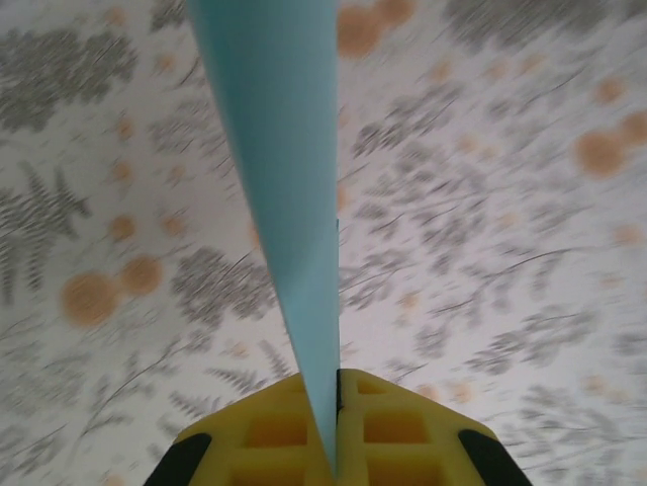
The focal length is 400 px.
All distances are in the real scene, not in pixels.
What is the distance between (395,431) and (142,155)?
297 mm

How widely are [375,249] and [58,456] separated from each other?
266 millimetres

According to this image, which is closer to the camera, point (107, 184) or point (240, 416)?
point (240, 416)

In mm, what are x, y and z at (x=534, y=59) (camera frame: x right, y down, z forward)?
(171, -152, 321)

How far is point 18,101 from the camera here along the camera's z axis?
306mm

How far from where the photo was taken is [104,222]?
29.4cm

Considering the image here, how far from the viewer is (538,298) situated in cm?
29.3

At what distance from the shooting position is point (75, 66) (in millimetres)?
312

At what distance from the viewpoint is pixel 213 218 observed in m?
0.297

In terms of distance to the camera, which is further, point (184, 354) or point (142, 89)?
point (142, 89)

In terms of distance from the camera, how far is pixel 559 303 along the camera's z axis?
29.3 cm

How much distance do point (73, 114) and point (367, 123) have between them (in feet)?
0.758

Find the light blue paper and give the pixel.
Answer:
[283,152]

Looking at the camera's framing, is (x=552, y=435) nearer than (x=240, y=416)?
No

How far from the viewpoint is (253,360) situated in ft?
0.927

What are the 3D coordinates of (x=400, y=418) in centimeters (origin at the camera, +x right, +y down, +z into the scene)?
(1.3, 3.1, 7.0)

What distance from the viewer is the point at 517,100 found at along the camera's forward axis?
316 millimetres

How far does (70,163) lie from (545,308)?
0.377m
